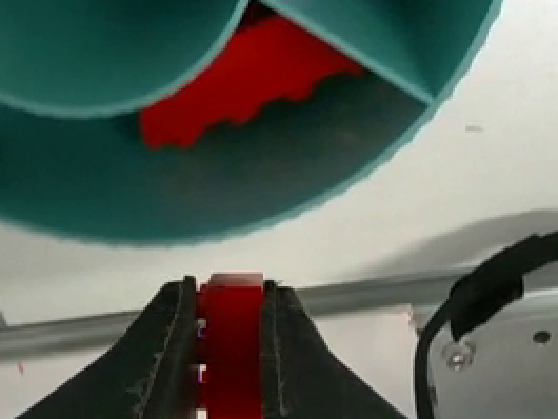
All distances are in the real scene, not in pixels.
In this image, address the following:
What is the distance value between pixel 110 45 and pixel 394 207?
143 millimetres

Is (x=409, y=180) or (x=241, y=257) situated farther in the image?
(x=241, y=257)

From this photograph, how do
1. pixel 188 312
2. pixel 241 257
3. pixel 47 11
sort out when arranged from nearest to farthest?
pixel 188 312, pixel 47 11, pixel 241 257

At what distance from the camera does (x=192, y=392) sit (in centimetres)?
12.2

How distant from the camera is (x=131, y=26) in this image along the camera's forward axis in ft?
0.545

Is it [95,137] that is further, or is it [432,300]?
[432,300]

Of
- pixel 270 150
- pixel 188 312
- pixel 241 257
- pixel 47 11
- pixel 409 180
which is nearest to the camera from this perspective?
pixel 188 312

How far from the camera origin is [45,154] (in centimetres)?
18.8

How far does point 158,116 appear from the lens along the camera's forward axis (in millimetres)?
199

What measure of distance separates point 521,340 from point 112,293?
0.483 ft

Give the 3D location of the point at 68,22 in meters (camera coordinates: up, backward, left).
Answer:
(0.037, -0.162, 0.042)

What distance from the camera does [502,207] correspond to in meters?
0.275

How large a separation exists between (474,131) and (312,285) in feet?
0.264

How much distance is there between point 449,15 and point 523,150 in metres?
0.113

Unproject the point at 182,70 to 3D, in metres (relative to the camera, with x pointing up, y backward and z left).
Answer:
(0.022, -0.130, 0.015)

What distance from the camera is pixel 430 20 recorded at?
0.168 metres

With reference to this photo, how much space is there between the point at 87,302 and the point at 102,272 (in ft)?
0.053

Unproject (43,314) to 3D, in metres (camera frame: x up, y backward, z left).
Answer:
(-0.040, -0.313, 0.090)

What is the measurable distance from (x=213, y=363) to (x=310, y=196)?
49 mm

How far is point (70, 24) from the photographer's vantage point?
0.161m

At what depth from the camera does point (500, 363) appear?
11.42 inches

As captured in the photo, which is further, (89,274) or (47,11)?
(89,274)

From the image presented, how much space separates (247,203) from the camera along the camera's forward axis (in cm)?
17.8
